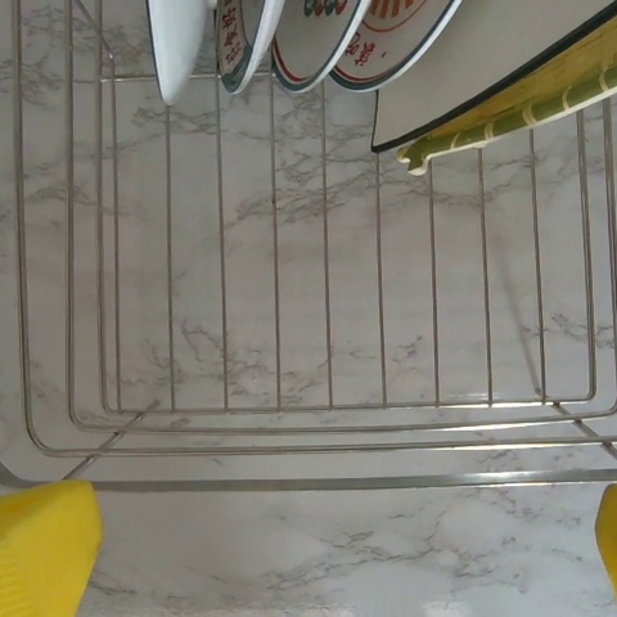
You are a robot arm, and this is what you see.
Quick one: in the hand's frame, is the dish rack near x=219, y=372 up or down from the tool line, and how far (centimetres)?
down by 9.1 cm
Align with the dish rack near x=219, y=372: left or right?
left
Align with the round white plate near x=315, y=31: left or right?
left
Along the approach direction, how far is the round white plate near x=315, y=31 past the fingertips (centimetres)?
22.1 cm
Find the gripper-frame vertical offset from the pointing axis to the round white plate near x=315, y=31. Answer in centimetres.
up by 9.5 cm
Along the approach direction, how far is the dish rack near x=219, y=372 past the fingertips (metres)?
0.197 m
